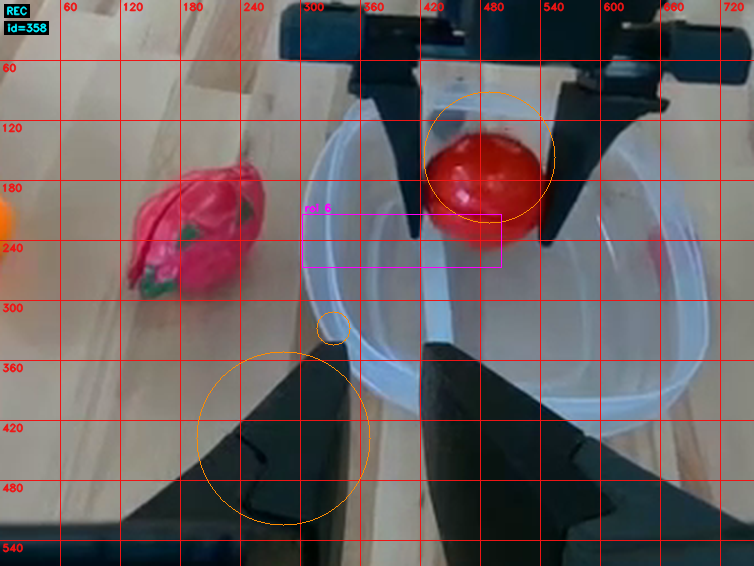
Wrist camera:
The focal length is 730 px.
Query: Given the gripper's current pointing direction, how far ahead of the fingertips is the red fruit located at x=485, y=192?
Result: 20.6 cm from the fingertips.
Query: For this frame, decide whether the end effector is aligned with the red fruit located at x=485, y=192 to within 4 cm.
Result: Nope
